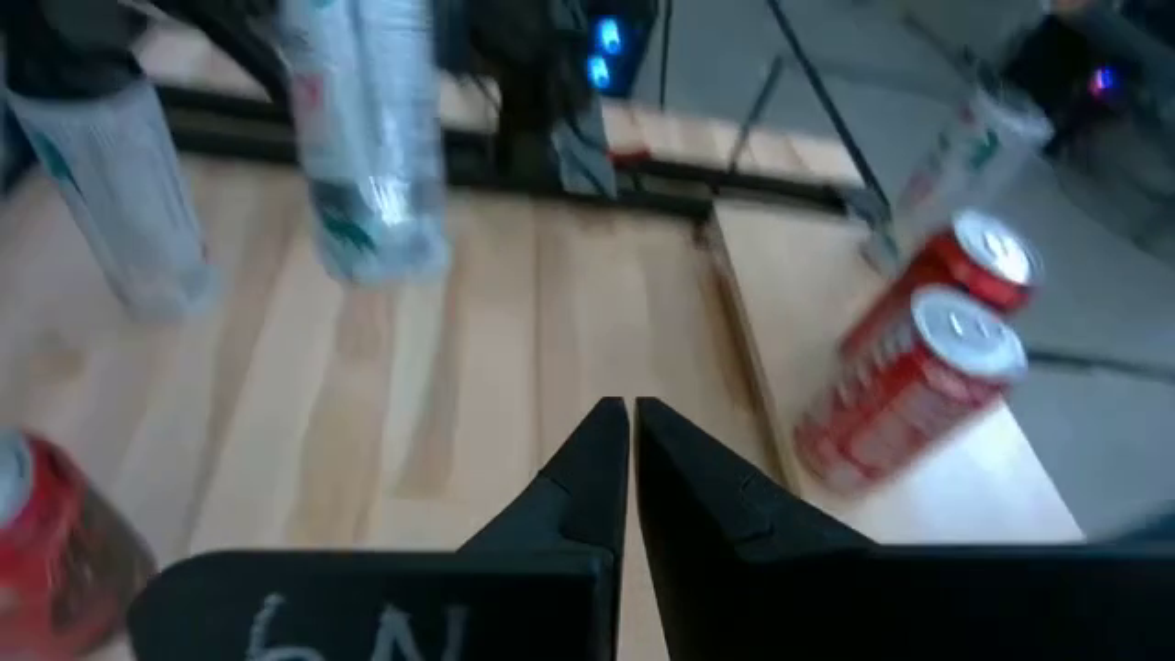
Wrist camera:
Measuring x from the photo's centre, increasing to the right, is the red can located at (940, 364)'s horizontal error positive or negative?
Positive.
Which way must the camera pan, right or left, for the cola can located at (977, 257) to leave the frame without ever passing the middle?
Left.
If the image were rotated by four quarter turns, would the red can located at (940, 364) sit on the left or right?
Right.
